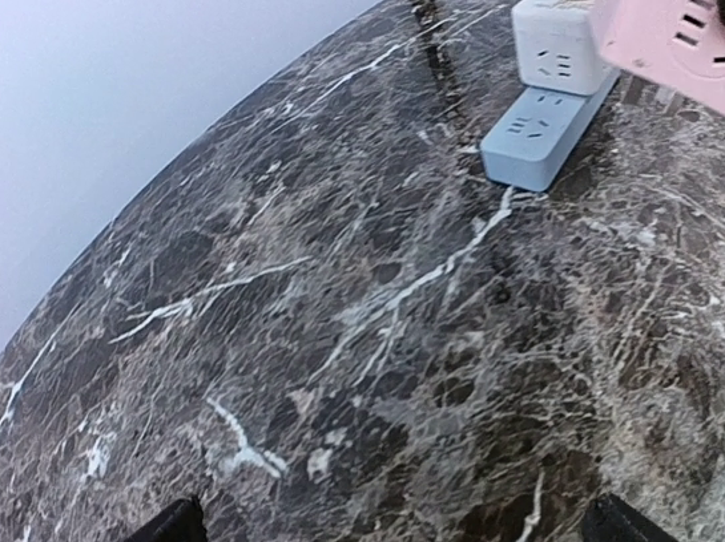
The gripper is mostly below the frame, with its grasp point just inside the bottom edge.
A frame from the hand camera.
Question: Compute the x-y correction (tool frame, no approach) needed to point the gripper at the pink cube at pixel [687, 36]. Use a full sentence.
Answer: Lining up the fingers on the pink cube at pixel [687, 36] means moving them 3.3 inches right and 4.5 inches up.

Question: How far in the gripper's pointing direction does the strip at pixel [543, 134] lie beyond the fingertips? Use a full sentence.
Answer: The forward distance from the fingertips along the gripper's axis to the strip at pixel [543, 134] is 8.0 inches.

Question: How far left or right should I steer the arm to line up with the strip at pixel [543, 134]? Use a full sentence.
Answer: For the fingers to line up with the strip at pixel [543, 134], the hand should shift 3.4 inches right.

Question: The pink cube at pixel [687, 36]: still ahead of the fingertips after they advance 1 inch in the direction they face? True or false?
Answer: True

